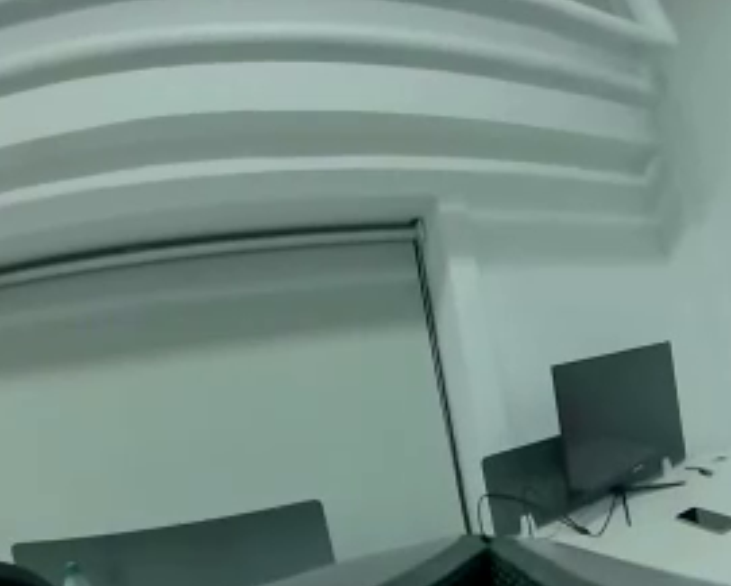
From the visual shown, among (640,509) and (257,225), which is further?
(257,225)

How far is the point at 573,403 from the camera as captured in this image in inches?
34.33

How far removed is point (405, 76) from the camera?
4.079 feet

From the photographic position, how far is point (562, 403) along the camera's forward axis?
860 mm

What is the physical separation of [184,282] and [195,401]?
356mm

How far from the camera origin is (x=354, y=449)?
1207 mm

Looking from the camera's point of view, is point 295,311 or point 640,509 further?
point 295,311

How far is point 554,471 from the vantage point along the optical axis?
99.0 cm

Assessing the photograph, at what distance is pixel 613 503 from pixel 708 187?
50.71 inches

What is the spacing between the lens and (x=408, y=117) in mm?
1213

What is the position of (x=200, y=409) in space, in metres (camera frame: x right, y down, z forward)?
(-0.489, 0.325, 1.179)

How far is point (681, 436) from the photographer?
104.2cm

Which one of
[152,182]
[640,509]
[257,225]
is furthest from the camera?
[257,225]

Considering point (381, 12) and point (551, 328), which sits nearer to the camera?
point (551, 328)

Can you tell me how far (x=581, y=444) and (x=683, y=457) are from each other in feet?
2.08

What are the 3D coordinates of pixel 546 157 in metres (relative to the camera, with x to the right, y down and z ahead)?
(0.657, -0.532, 1.410)

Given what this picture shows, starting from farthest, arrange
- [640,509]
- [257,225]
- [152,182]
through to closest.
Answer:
[257,225] → [152,182] → [640,509]

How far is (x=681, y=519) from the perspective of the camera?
697 millimetres

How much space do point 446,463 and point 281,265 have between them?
0.82m

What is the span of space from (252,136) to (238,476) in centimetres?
98.1

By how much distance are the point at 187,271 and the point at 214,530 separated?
757mm

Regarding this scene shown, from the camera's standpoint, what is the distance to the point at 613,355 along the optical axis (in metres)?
0.97

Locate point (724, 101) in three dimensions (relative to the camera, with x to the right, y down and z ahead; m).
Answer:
(1.329, -0.818, 1.125)
